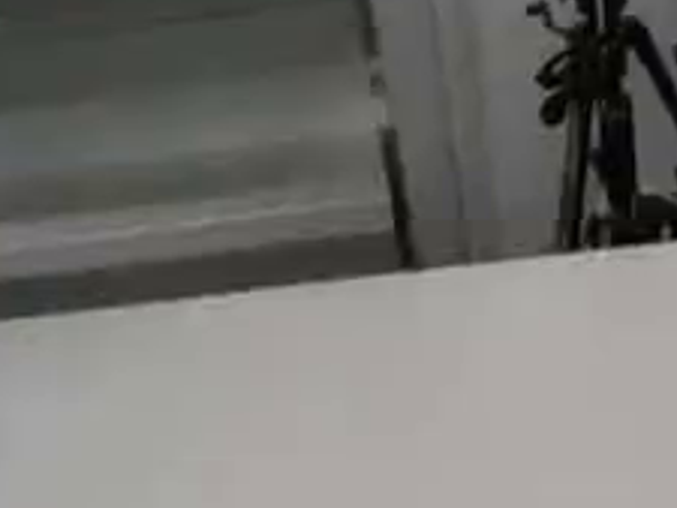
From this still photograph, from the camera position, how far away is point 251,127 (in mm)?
1602

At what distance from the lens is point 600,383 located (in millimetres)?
509

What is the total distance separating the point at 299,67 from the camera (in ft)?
5.106

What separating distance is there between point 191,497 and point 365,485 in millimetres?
85

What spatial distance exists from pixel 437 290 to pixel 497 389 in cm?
17.2

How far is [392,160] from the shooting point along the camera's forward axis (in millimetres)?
1079

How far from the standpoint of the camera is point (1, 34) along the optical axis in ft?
5.374

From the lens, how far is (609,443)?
44.8cm

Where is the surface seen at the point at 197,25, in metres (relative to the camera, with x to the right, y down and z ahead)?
(-0.195, -0.330, 1.572)

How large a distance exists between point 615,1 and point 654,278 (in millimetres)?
584

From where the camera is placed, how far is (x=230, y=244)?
124.6 centimetres

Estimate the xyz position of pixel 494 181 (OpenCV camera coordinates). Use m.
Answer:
(0.267, -0.122, 1.690)

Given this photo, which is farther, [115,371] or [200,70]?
[200,70]

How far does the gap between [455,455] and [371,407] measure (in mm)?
82

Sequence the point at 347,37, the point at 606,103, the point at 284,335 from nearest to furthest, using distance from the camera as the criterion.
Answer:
the point at 284,335
the point at 606,103
the point at 347,37

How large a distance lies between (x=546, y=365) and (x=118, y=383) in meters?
0.269

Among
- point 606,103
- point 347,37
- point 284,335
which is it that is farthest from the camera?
point 347,37

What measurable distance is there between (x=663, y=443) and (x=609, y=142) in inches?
29.31

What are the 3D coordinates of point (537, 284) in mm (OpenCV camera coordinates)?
(134, 20, 666)

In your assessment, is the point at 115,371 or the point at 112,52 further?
the point at 112,52

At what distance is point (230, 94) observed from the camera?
159.2 centimetres

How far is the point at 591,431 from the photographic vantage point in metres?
0.462

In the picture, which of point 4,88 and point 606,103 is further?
point 4,88
